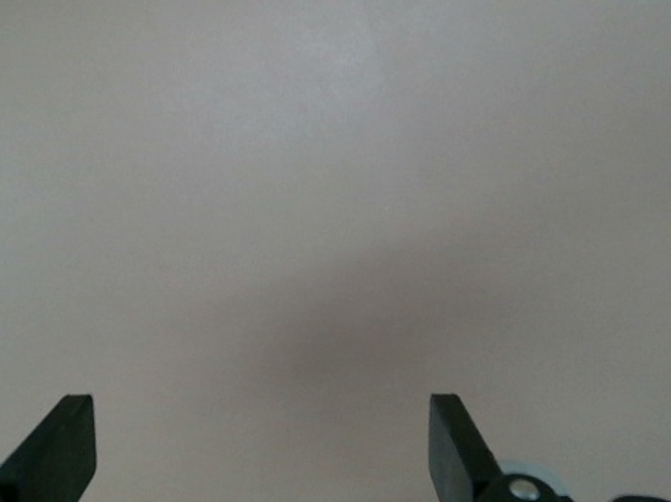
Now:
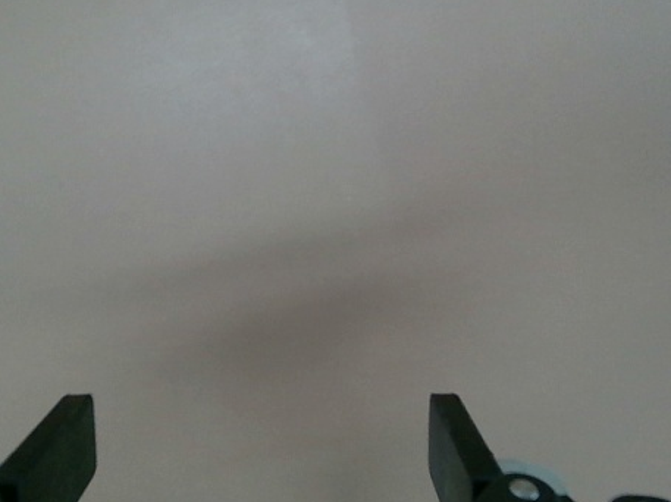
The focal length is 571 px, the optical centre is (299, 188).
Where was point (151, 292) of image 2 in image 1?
[188, 323]
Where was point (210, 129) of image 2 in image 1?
[232, 149]
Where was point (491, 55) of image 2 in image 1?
[529, 34]
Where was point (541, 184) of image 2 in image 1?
[604, 172]
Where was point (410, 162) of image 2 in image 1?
[450, 162]
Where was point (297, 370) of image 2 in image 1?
[348, 398]
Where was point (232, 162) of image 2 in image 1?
[258, 180]
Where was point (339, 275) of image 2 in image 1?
[384, 292]
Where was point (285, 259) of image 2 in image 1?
[323, 278]
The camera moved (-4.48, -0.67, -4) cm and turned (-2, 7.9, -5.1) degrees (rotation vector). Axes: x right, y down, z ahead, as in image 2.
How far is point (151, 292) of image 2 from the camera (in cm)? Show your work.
In image 1: (188, 323)
Lens distortion: small
With the camera's turn undone = (188, 323) rotated by (2, -7.9, 5.1) degrees = (94, 293)
Parallax in x = 94 - 151 = -57 px
Pixels from centre = 94 - 299 = -205 px
Depth = (focal length × move right - pixels from centre × move ahead) / parallax = (571 × (-4.48) - (-205) × (-4)) / (-57) = (-2558.08 - 820) / (-57) = -3378.08 / (-57) = 59.3 cm
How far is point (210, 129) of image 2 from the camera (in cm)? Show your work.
In image 1: (232, 149)
Lens distortion: small
With the camera's turn undone = (232, 149) rotated by (2, -7.9, 5.1) degrees = (155, 118)
Parallax in x = 155 - 210 = -55 px
Pixels from centre = 155 - 299 = -144 px
Depth = (focal length × move right - pixels from centre × move ahead) / parallax = (571 × (-4.48) - (-144) × (-4)) / (-55) = (-2558.08 - 576) / (-55) = -3134.08 / (-55) = 57.0 cm
